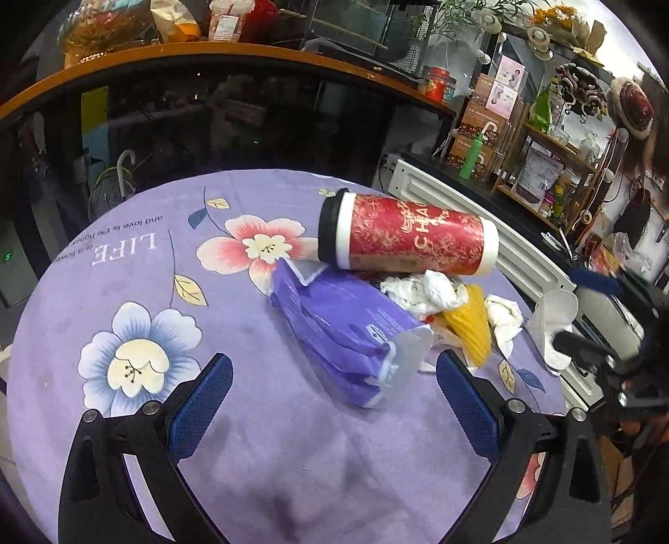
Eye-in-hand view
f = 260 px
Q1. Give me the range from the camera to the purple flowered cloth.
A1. 20.5 centimetres

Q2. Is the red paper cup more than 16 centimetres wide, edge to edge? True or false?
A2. False

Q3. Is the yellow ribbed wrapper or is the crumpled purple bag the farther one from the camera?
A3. The yellow ribbed wrapper

